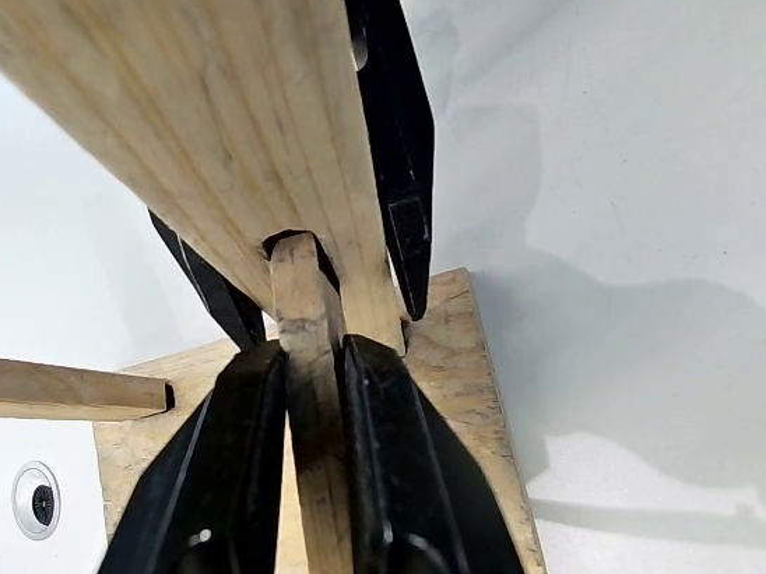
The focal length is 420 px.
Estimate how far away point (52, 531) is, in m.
0.29
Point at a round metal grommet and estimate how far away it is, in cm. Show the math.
Pixel: (35, 489)
Endpoints: (35, 461), (35, 539)
Apparent size = 539 - 461 = 78 px
Actual size: about 5.5 cm
Distance from the camera = focal length * actual size / apparent size = 420 * 5.5 / 78 = 29.6 cm
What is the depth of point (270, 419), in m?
0.07
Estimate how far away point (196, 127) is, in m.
0.06
